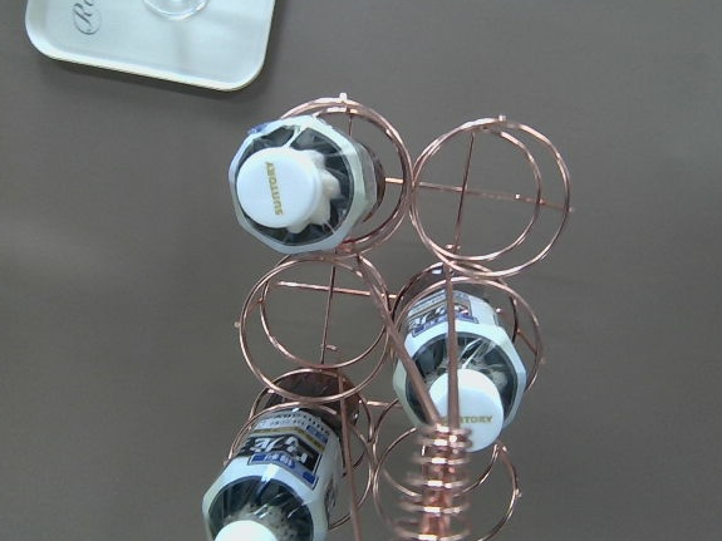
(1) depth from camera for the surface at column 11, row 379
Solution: That's 56.0 cm.
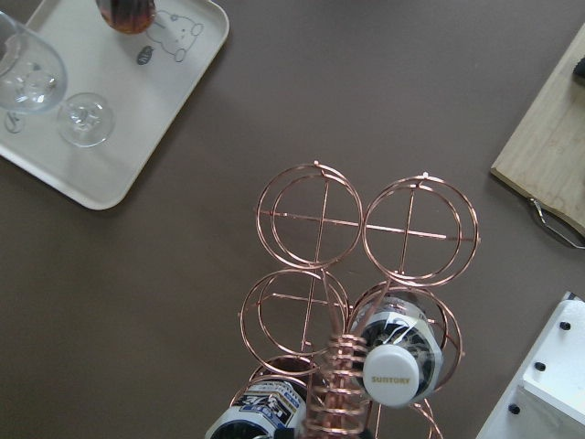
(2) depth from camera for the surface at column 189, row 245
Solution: That's 51.5 cm.
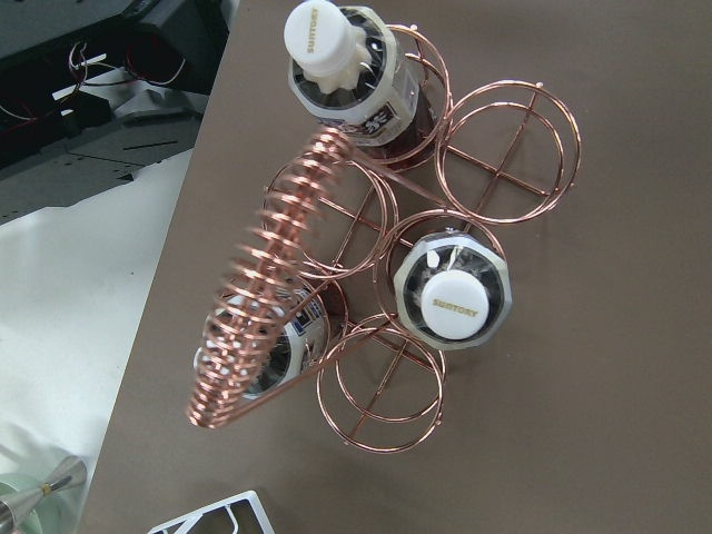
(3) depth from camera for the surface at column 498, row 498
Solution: That's 45.2 cm.
